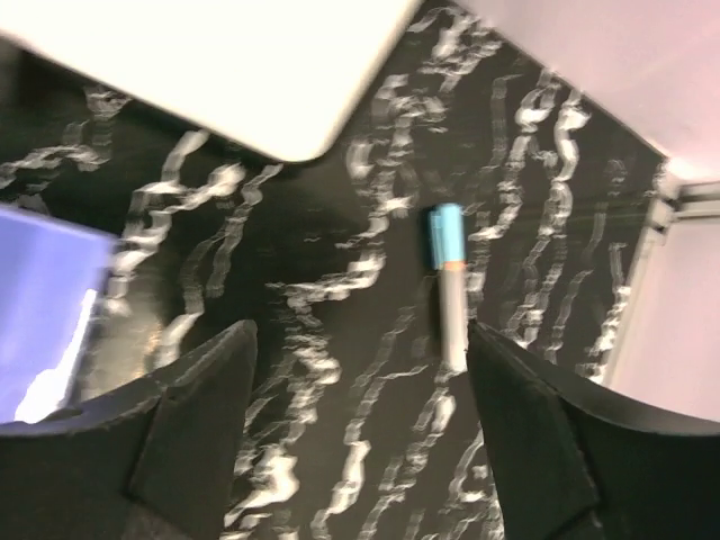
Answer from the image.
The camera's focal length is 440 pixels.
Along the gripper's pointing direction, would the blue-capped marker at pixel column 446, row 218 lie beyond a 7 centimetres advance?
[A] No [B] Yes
B
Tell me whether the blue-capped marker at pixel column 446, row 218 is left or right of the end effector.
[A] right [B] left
A
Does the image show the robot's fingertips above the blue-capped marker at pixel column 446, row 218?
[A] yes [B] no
B
